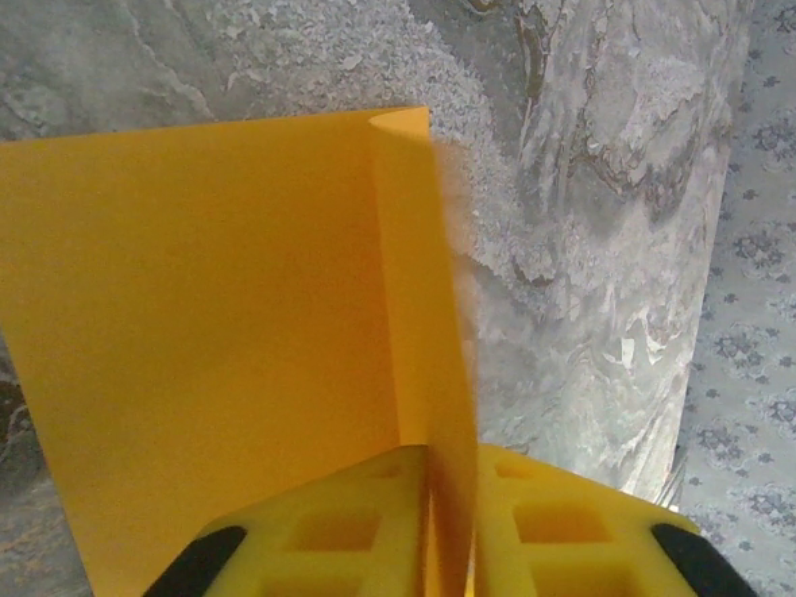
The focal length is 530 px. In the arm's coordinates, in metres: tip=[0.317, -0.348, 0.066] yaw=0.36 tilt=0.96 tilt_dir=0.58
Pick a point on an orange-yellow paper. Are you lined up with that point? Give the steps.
Orange-yellow paper: pixel (230, 305)
Spot straight below the gripper: (301, 407)
Offset right in the image: about -0.012 m
Offset up in the image: about 0.027 m
Image right, in the arm's axes = (cos(yaw), sin(yaw)) = (cos(0.36), sin(0.36)) = (0.936, 0.352)
Image up, in the arm's axes = (-sin(yaw), cos(yaw)) = (-0.352, 0.936)
Move = offset right * image right + offset up * image up = -0.012 * (0.936, 0.352) + 0.027 * (-0.352, 0.936) = (-0.021, 0.021) m
Goal = tip + move = (0.317, -0.348) + (-0.021, 0.021) = (0.296, -0.327) m
Length of the move = sqrt((-0.021)^2 + 0.021^2) = 0.030 m
Lined up (within 0.02 m)? 0.030 >= 0.02, so no
